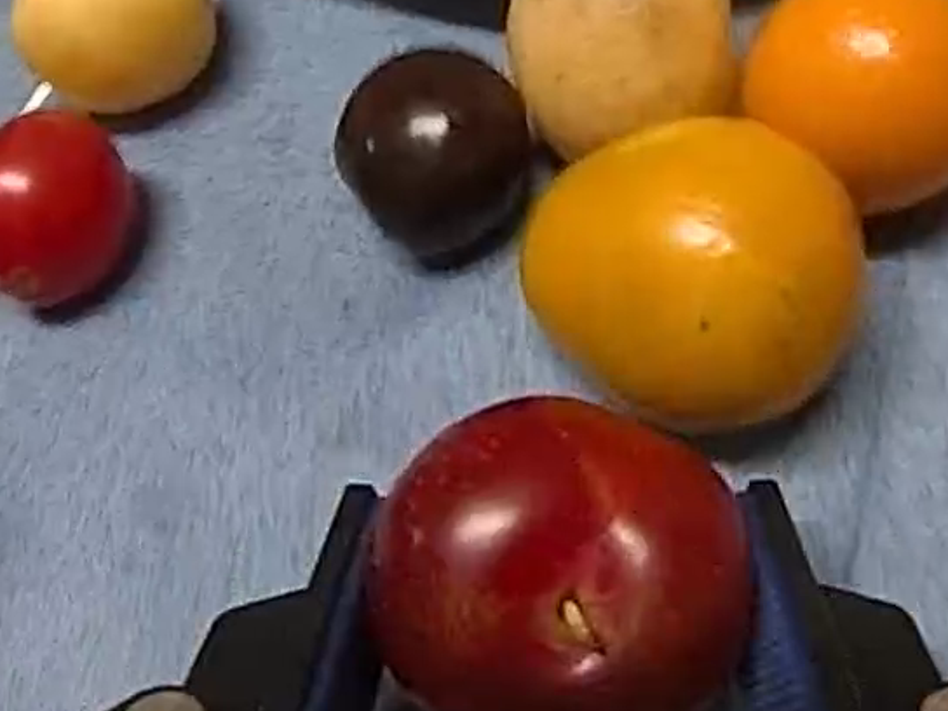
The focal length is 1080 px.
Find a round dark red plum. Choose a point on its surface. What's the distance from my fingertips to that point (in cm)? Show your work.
Where the fingertips would meet: pixel (577, 540), depth ≈ 12.9 cm
Round dark red plum: pixel (567, 589), depth ≈ 9.3 cm
Ahead = object depth - fingertip depth = 9.3 - 12.9 = -3.6 cm
Right of the fingertips ≈ -0.1 cm
Down from the fingertips ≈ -0.5 cm
Straight-line distance = √(ahead² + right² + down²) = √((-3.6)² + (-0.1)² + (-0.5)²) = 3.6 cm
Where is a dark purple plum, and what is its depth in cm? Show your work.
Pixel: (436, 154)
Opposite edges: (364, 208), (520, 96)
Span in the image = √((520 - 364)² + (208 - 96)²) = 192 px
Actual span ≈ 2.7 cm
Depth = focal length · actual span / span in the image = 1080 · 2.7 / 192 = 15.2 cm
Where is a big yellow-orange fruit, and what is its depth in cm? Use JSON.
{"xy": [697, 267], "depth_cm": 11.4}
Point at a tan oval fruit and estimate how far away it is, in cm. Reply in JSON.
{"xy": [622, 32], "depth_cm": 14.3}
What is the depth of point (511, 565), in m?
0.094
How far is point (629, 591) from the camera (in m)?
0.094
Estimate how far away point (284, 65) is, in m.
0.191
